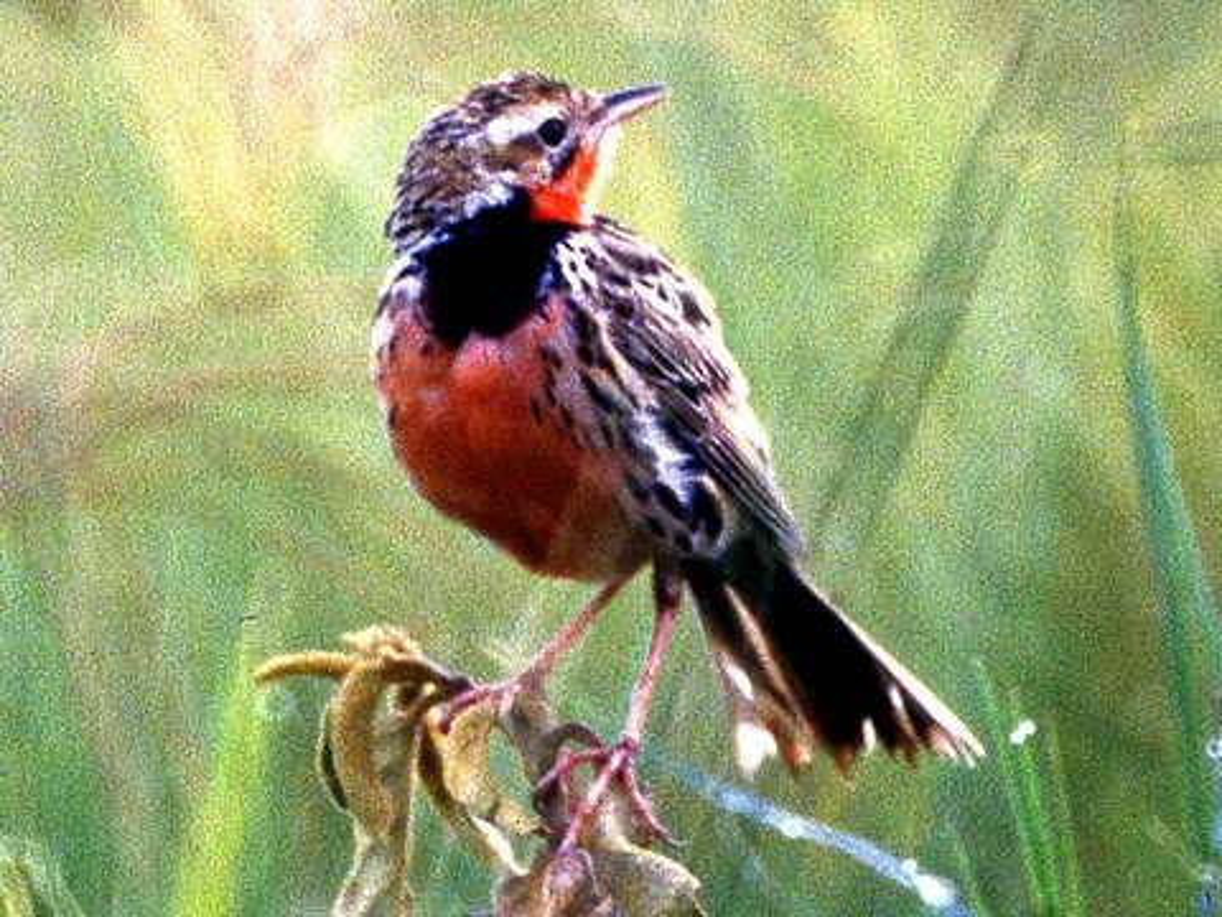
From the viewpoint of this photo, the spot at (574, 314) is 82.0 centimeters away.
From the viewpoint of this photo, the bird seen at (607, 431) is 80.0 centimeters away.
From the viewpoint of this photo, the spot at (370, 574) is 67.4 centimeters away.
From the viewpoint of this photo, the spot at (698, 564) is 80.0 centimeters away.
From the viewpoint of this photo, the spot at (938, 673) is 76.3 centimeters away.
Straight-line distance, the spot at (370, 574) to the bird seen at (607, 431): 13.3 centimeters.
